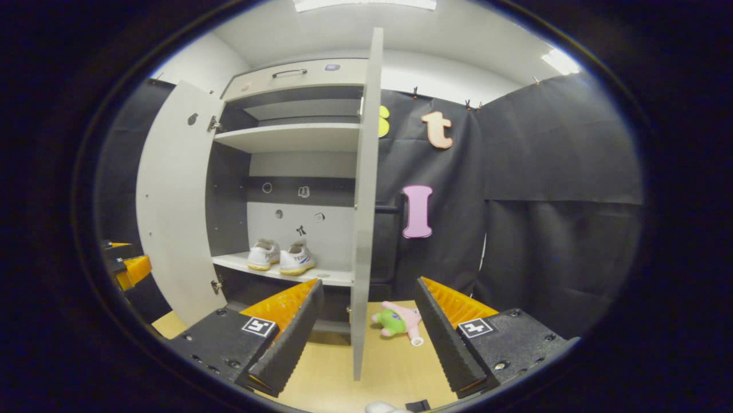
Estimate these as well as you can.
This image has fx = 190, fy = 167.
please estimate depth for the point at x=381, y=244
(in m) Just the number. 0.947
please estimate depth for the point at x=444, y=331
(in m) Just the number. 0.071
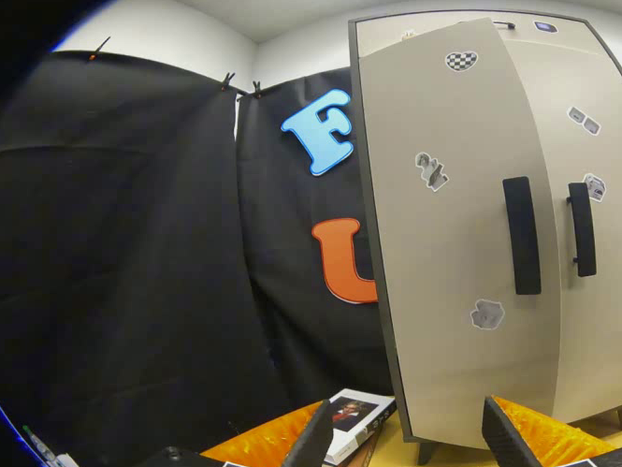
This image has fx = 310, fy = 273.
please estimate depth for the point at x=523, y=378
(in m) Just the number. 0.255
please estimate depth for the point at x=545, y=186
(in m) Just the number. 0.246
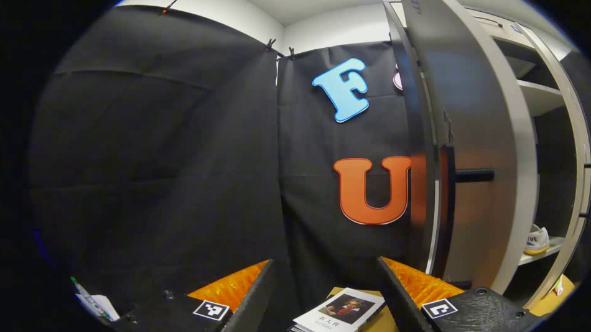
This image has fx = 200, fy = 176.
please estimate depth for the point at x=427, y=129
(in m) Just the number. 0.261
please estimate depth for the point at x=161, y=163
(in m) Just the number. 0.557
